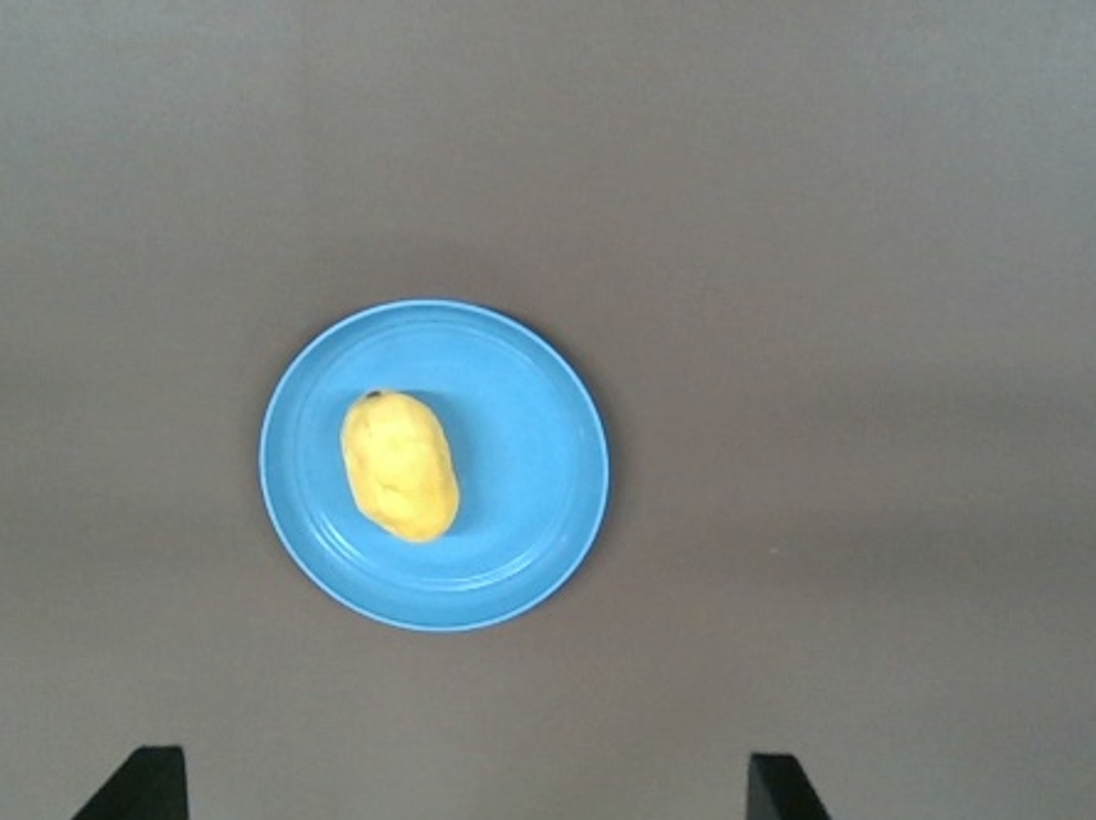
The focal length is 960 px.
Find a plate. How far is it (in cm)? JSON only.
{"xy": [518, 412], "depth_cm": 54.4}
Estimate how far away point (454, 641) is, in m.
0.595
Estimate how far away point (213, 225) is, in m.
0.528
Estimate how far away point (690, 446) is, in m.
0.554
